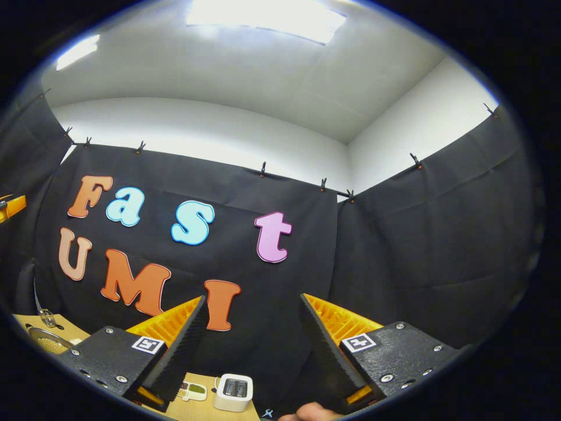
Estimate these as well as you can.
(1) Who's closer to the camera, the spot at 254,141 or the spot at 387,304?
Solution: the spot at 387,304
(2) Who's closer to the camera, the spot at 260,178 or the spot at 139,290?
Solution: the spot at 139,290
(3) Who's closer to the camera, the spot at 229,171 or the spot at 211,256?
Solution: the spot at 211,256
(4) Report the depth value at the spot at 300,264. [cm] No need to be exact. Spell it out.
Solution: eighty-two centimetres
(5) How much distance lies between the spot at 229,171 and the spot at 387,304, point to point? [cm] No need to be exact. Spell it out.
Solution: one hundred one centimetres
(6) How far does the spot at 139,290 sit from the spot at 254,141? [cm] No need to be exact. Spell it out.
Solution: one hundred seventy-six centimetres
